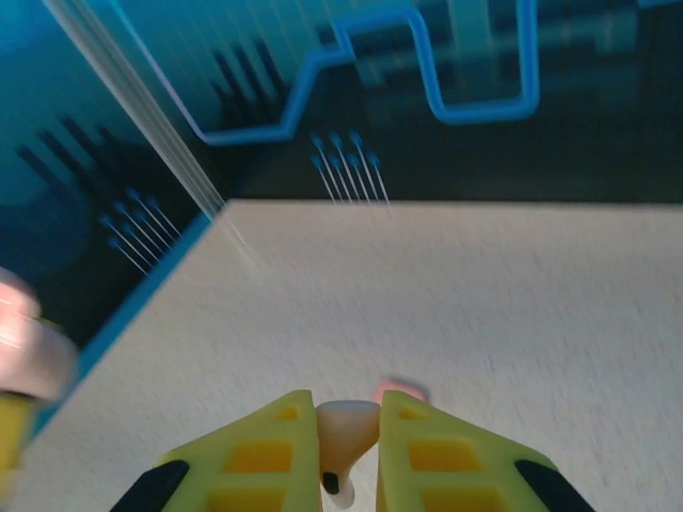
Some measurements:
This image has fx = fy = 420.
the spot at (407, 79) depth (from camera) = 53.9 cm
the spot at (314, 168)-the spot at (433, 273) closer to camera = The spot at (433, 273)
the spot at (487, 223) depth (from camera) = 59.9 cm
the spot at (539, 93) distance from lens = 48.1 cm
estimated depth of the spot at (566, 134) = 50.3 cm
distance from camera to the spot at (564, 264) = 50.9 cm
